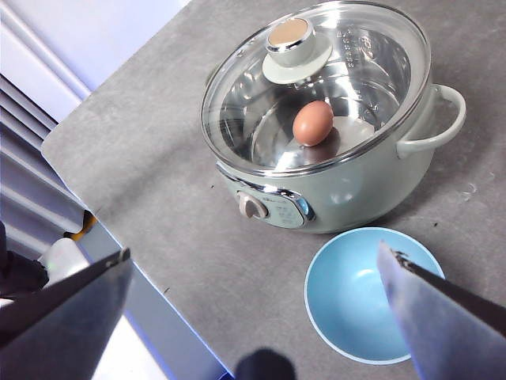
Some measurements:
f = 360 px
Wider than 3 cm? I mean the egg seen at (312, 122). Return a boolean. True
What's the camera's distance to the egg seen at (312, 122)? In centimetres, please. 40.4
